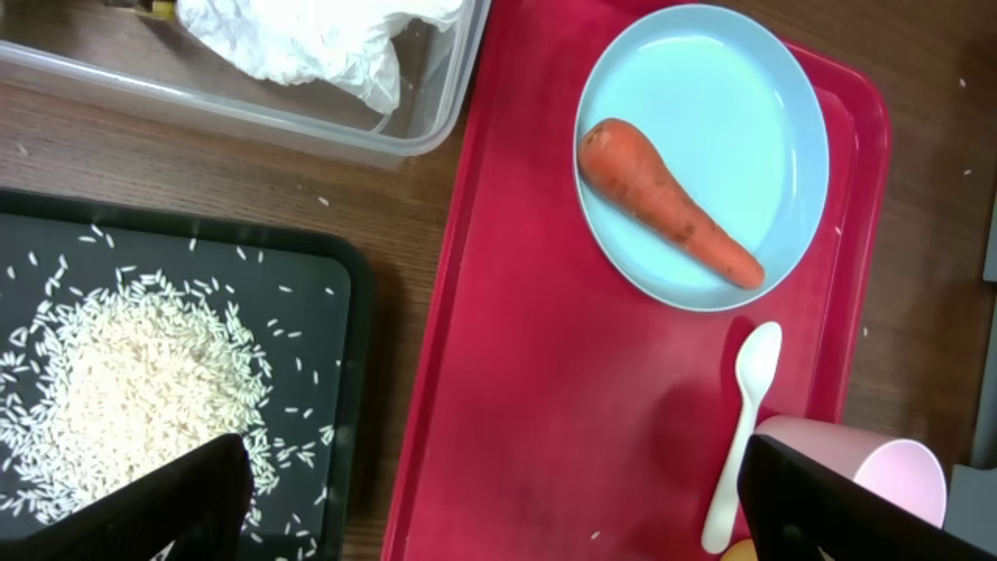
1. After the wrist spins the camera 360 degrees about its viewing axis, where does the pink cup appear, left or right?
right
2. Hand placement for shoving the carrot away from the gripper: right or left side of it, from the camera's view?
left
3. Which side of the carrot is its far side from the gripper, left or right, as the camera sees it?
right
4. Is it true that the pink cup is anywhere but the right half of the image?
no
